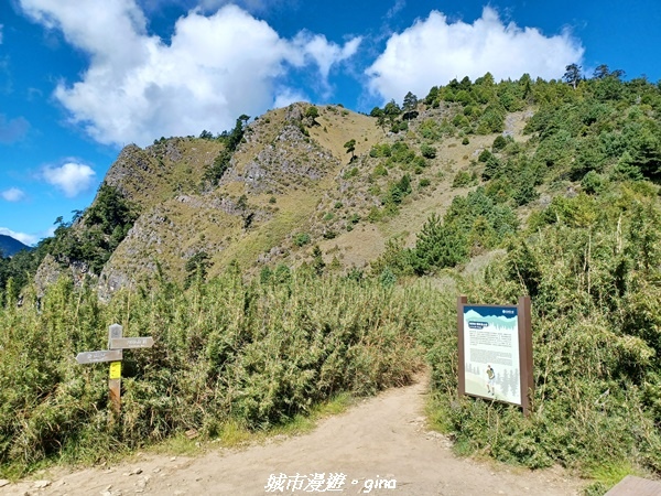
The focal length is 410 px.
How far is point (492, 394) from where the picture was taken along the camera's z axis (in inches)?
177

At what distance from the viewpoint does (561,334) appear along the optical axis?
14.8ft

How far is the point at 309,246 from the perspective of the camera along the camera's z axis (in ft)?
131

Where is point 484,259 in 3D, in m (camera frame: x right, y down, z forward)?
(7.52, 0.57, 19.86)

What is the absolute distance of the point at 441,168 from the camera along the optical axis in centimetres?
4341

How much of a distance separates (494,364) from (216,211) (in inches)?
2257

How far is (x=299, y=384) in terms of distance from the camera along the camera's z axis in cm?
542

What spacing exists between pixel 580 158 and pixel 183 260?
4465 cm

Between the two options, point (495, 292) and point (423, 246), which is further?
point (423, 246)

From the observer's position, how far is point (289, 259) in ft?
128

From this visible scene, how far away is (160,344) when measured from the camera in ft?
16.7

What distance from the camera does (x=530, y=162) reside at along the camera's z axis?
33625 millimetres

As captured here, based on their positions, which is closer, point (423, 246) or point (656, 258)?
point (656, 258)

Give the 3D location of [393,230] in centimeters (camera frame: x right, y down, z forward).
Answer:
(559, -151, 3581)

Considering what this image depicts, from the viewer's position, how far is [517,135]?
144 feet

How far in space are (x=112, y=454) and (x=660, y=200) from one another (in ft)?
77.9

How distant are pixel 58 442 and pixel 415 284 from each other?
9.98m

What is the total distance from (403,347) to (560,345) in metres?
4.01

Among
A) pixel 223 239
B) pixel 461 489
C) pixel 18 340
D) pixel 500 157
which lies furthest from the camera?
pixel 223 239

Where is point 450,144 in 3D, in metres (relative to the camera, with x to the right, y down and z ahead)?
(13.90, -11.98, 47.19)

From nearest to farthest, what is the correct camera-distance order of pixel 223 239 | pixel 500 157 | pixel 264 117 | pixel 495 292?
pixel 495 292 < pixel 500 157 < pixel 223 239 < pixel 264 117

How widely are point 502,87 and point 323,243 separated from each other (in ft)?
124

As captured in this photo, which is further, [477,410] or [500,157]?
[500,157]
